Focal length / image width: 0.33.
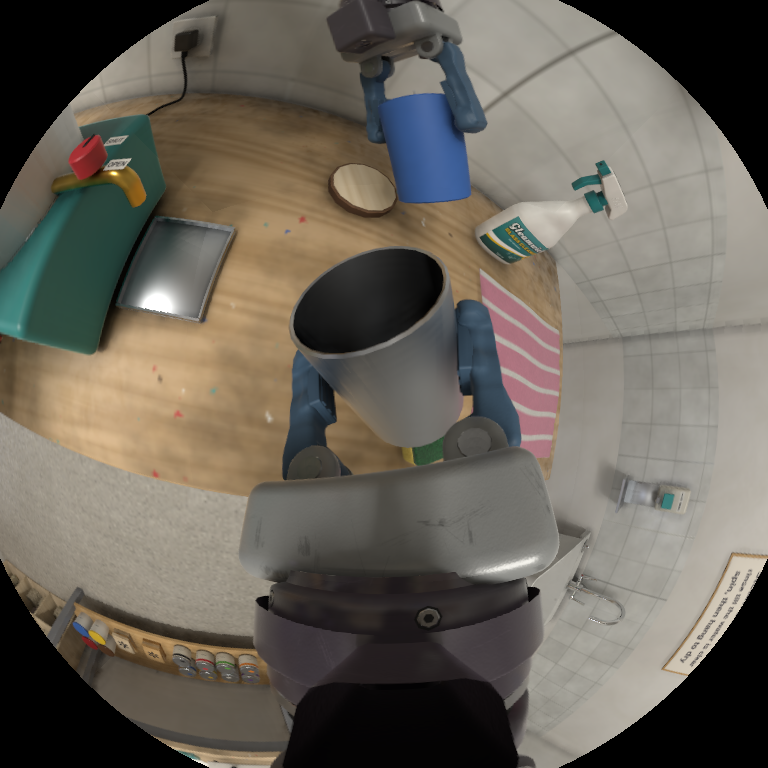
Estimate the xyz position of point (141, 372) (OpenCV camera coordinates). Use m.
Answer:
(-0.239, -0.011, 0.169)

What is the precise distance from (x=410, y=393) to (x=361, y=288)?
0.063 meters

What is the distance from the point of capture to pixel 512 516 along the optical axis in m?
0.036

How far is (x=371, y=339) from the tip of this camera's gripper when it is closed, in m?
0.030

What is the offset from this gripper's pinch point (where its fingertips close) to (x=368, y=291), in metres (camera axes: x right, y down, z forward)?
(-0.010, -0.025, 0.003)

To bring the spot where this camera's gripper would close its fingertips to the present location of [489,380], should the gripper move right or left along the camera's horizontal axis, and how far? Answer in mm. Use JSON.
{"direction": "right", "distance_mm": 32}

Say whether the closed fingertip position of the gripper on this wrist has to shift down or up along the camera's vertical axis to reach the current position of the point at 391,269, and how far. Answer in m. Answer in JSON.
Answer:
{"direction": "up", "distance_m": 0.033}

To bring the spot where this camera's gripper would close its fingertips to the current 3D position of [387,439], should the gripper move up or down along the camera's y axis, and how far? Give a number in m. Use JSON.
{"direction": "down", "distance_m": 0.053}

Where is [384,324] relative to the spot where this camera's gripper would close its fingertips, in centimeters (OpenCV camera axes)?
(-0.2, -1.3, 2.3)

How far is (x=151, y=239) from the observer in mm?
161

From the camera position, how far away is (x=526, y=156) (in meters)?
0.276

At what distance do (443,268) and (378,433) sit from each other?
89 millimetres

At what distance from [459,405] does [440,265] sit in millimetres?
76

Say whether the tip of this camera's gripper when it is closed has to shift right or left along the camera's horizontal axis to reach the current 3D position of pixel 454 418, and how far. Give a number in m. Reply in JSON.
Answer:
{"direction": "right", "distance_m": 0.036}

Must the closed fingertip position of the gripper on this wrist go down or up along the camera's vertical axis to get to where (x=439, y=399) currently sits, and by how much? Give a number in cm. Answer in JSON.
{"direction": "down", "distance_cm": 2.8}

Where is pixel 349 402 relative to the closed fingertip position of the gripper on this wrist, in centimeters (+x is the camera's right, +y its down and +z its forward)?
(-1.7, 3.0, -1.4)

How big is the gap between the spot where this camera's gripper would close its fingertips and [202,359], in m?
0.195

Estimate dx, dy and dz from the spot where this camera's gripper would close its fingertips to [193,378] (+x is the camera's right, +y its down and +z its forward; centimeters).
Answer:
(-18.6, 1.6, 7.6)

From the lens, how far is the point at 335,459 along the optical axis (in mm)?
76

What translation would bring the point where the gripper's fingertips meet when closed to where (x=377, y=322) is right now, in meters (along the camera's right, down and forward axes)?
(-0.006, -0.013, 0.021)
